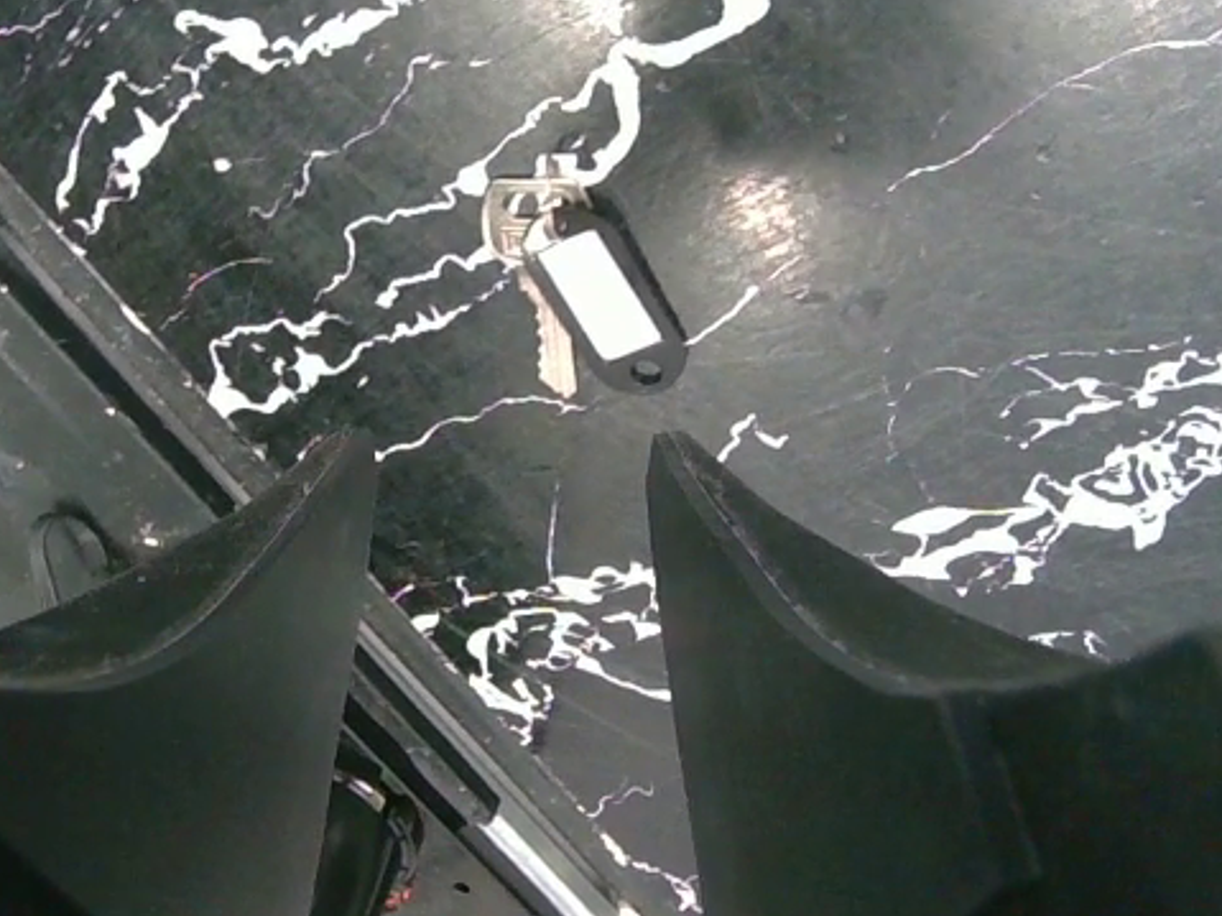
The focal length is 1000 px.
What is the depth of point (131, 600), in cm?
8.3
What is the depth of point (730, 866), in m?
0.091
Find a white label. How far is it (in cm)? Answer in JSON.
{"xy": [582, 271], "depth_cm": 21.1}
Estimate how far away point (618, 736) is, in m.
0.285
